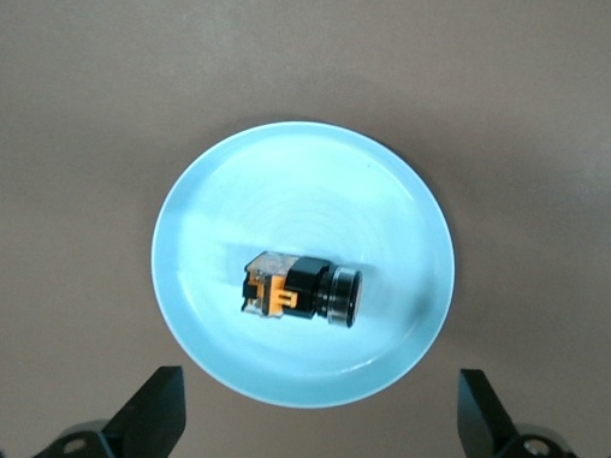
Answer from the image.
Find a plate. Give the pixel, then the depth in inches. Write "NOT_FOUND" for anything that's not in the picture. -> 383,201, 11.1 inches
